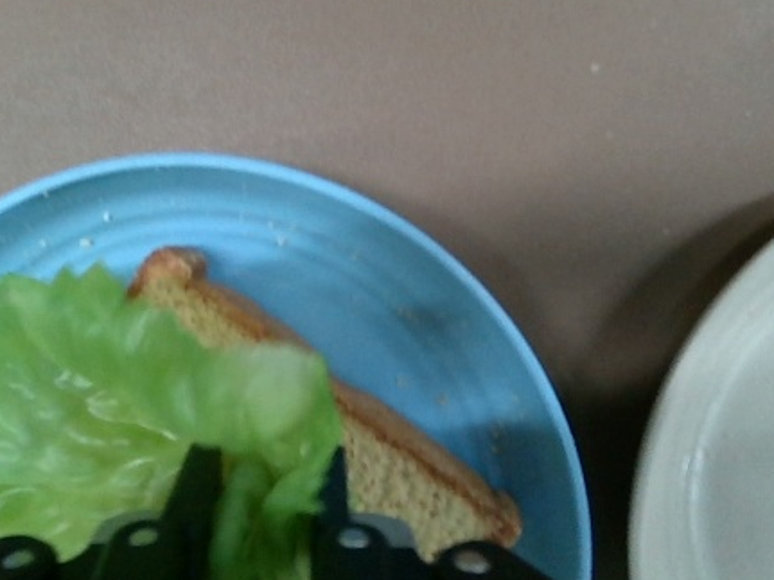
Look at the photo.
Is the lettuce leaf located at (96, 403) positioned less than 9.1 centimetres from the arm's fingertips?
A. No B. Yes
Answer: B. Yes
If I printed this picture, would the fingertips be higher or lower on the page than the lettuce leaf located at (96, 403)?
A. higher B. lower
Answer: B. lower
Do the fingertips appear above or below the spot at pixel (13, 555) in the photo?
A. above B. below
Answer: A. above
